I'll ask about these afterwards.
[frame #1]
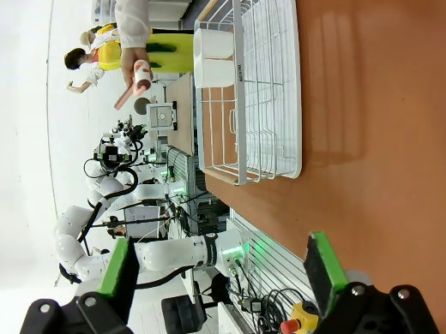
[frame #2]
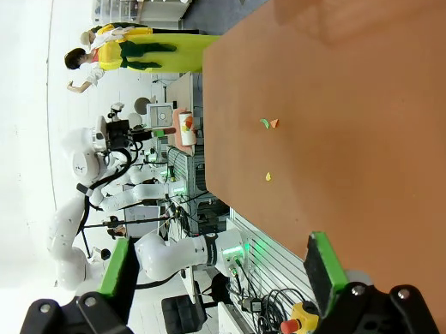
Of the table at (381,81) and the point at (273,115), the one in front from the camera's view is the table at (381,81).
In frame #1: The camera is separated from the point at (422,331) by 0.07 m.
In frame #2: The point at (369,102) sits 0.44 m from the camera.
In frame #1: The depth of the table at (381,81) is 0.41 m.
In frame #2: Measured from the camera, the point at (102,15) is 3.76 m away.
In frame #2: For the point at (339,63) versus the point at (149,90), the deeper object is the point at (149,90).
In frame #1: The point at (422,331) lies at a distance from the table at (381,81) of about 0.42 m.
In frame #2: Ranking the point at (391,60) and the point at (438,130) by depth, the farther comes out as the point at (391,60).
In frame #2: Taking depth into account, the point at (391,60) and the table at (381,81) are 0.04 m apart.
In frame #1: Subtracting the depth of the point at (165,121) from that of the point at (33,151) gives 1.12 m.
